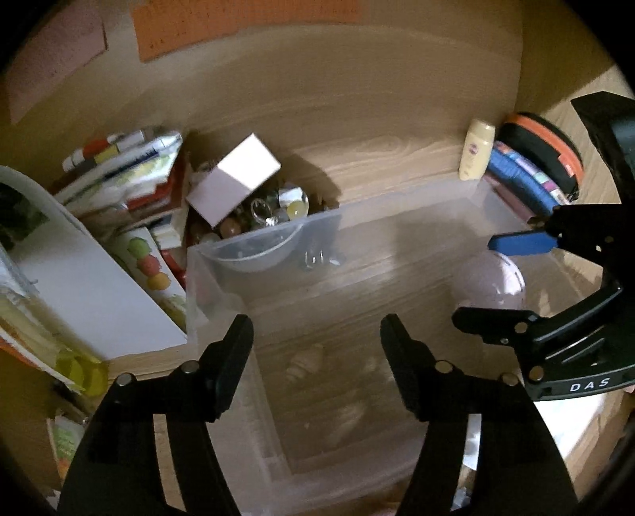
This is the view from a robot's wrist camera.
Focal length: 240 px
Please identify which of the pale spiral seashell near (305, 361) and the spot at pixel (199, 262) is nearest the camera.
spot at pixel (199, 262)
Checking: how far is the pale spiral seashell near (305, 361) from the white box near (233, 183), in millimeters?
142
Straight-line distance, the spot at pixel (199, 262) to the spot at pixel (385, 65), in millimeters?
258
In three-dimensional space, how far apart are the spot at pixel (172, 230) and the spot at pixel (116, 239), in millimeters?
42
